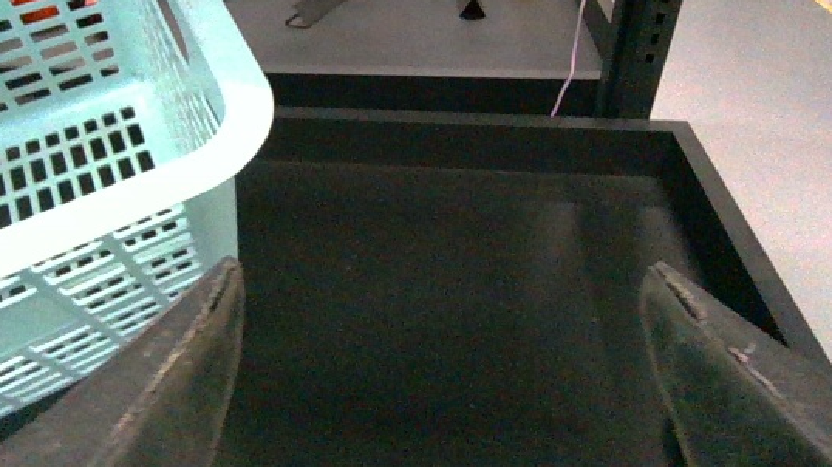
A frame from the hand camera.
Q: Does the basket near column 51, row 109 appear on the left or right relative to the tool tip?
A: Left.
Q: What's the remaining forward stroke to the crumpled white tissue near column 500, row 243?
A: I can't tell, because I don't see any crumpled white tissue.
